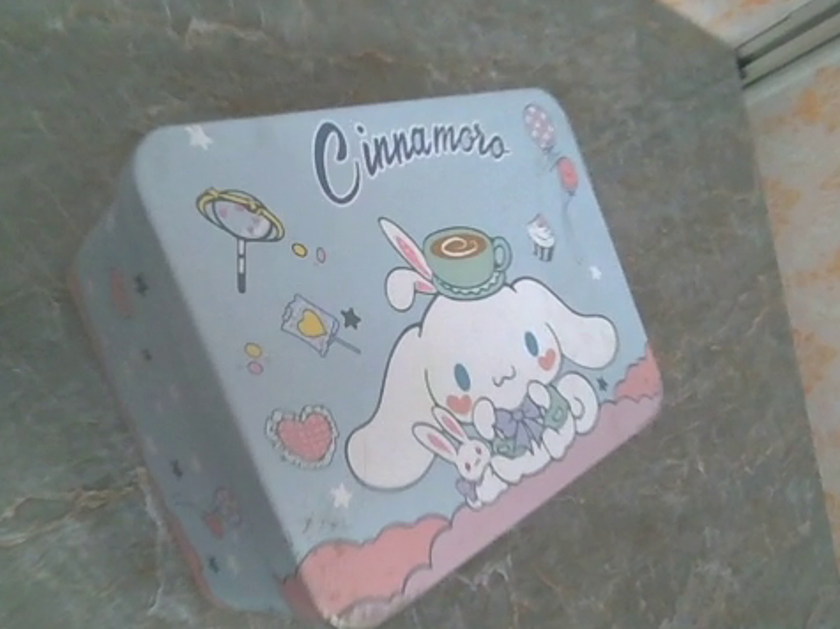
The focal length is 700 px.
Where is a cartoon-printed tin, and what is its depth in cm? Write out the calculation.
Location: (363, 317)
Opposite edges: (286, 115), (458, 564)
Apparent size = √((458 - 286)² + (564 - 115)²) = 481 px
True size ≈ 12.7 cm
Depth = focal length × true size / apparent size = 700 × 12.7 / 481 = 18.5 cm
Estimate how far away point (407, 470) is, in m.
0.184
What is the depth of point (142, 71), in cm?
24.3
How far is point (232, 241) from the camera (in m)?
0.164
